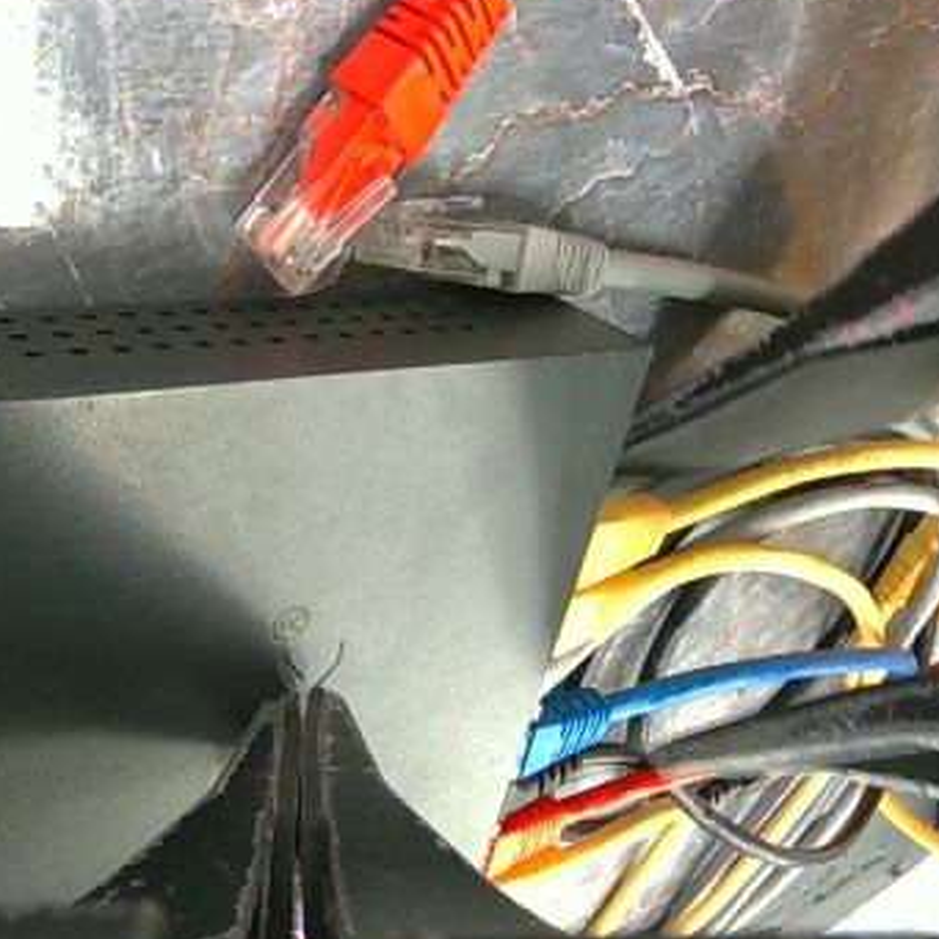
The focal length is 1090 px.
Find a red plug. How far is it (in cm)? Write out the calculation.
Pixel: (396, 86)
Opposite edges: (348, 55), (443, 116)
Span in pixels = √((443 − 348)² + (116 − 55)²) = 113 px
True span ≈ 1.3 cm
Distance = focal length × true span ÷ span in pixels = 1090 × 1.3 ÷ 113 = 12.5 cm
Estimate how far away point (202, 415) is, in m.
0.12
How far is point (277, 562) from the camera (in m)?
0.13
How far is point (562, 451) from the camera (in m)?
0.15
